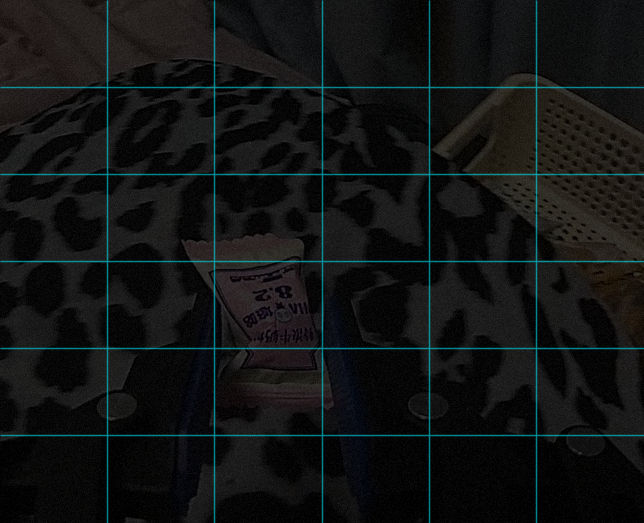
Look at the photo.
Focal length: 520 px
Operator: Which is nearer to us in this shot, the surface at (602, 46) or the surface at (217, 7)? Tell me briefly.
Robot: Going with the surface at (602, 46).
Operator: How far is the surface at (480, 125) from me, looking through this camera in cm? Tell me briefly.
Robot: Roughly 37.3 centimetres.
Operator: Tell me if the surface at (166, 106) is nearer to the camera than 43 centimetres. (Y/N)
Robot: Y.
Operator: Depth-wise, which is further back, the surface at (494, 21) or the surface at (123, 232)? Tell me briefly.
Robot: That's the surface at (494, 21).
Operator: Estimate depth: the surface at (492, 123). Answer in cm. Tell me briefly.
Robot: Close to 39.0 centimetres.
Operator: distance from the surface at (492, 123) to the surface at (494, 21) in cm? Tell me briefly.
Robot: Roughly 10.1 centimetres in a straight line.
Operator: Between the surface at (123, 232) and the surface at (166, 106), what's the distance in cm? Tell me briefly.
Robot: 9.8 centimetres or so.
